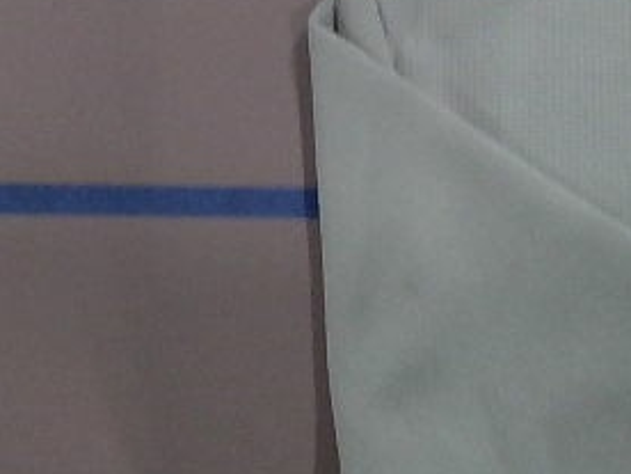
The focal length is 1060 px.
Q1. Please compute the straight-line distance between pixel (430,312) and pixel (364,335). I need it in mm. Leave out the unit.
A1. 22

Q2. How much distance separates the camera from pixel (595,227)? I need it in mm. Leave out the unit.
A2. 343

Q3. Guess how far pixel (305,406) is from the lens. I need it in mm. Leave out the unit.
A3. 334

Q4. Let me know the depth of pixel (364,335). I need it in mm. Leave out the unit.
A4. 336

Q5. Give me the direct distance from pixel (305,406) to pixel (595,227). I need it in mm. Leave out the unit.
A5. 108

